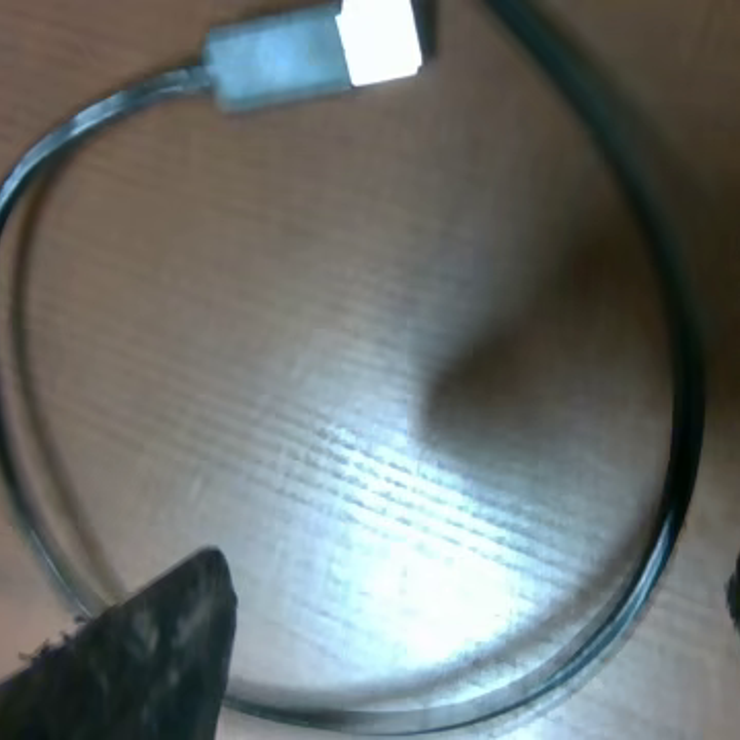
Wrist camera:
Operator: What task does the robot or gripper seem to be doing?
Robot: It seems to be handling or getting ready to pick up a cable, though the exact goal isn't clear.
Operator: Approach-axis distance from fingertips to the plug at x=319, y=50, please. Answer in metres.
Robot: 0.064 m.
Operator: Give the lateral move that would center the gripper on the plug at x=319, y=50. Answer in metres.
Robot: Left: 0.027 m.
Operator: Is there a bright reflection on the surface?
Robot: Yes, there is a bright patch of reflected light on the surface.
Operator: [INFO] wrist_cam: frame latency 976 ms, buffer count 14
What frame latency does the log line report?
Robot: 976 ms
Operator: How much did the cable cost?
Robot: The photo can't show what the cable cost.
